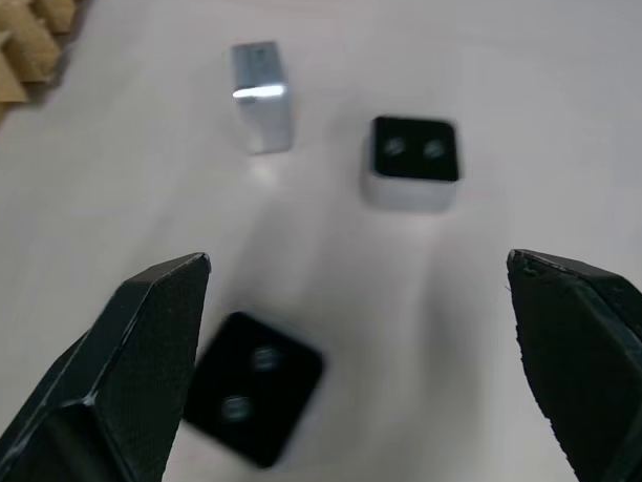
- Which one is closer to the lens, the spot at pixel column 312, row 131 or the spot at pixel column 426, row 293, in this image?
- the spot at pixel column 426, row 293
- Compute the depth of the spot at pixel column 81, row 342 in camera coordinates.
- about 6.3 cm
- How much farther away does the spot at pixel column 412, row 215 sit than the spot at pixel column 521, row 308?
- about 11.0 cm
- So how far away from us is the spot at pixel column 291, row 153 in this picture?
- about 22.3 cm
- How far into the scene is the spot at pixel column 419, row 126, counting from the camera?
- about 20.5 cm
